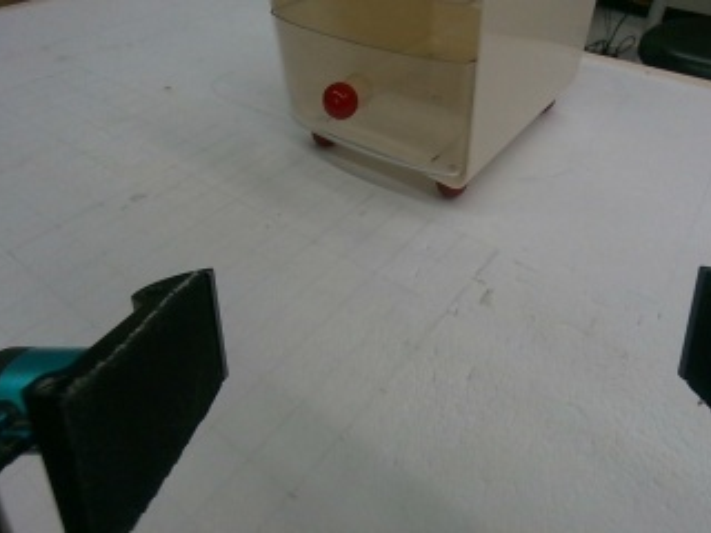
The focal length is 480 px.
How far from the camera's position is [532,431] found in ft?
0.534

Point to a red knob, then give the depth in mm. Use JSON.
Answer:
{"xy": [341, 101], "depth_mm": 230}

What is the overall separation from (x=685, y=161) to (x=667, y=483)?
21.4cm

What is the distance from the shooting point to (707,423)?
0.159m

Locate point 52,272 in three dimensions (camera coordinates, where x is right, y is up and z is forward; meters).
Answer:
(-0.141, -0.003, 0.238)

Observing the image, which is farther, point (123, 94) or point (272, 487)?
point (123, 94)

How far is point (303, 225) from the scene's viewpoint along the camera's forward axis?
252 mm

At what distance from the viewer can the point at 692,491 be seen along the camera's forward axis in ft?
0.471

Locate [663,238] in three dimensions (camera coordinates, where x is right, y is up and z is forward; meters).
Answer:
(0.155, 0.014, 0.230)

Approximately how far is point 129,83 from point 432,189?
10.65 inches

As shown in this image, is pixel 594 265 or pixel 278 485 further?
pixel 594 265

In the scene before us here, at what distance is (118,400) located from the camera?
6.6 centimetres

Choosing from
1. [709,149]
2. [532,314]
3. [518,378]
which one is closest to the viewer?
[518,378]

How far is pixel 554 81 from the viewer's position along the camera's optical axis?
0.947 feet

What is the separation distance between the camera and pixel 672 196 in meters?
0.254

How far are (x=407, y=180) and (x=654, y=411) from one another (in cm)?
17.1

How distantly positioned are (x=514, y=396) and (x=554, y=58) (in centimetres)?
20.3

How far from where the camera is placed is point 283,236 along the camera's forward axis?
0.247 m
